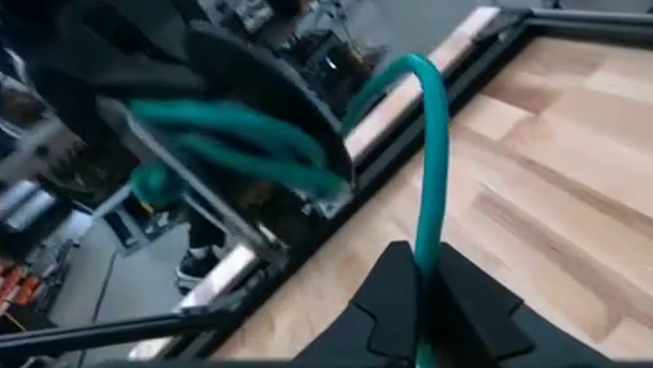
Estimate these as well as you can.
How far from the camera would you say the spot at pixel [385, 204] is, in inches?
21.2in
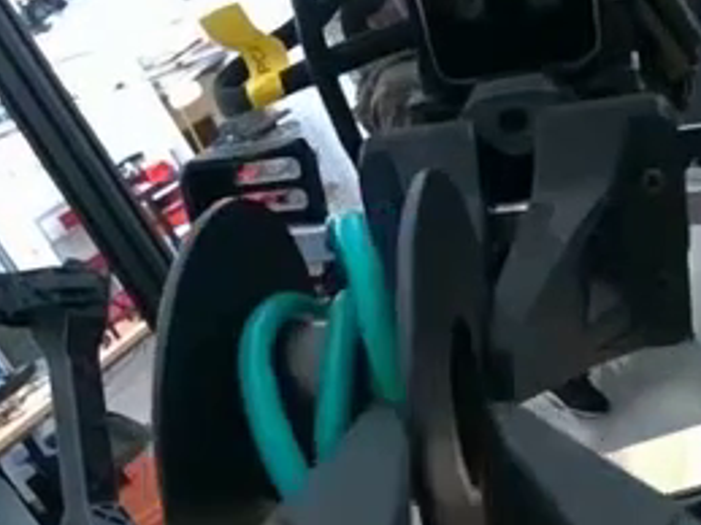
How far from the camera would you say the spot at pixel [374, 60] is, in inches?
9.5in
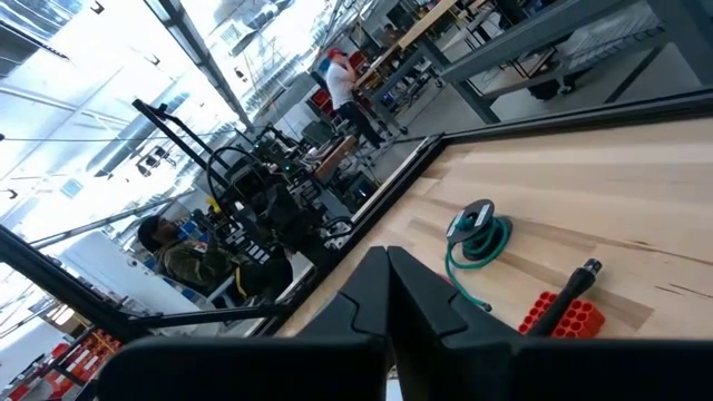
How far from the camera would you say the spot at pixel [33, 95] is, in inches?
120.0in
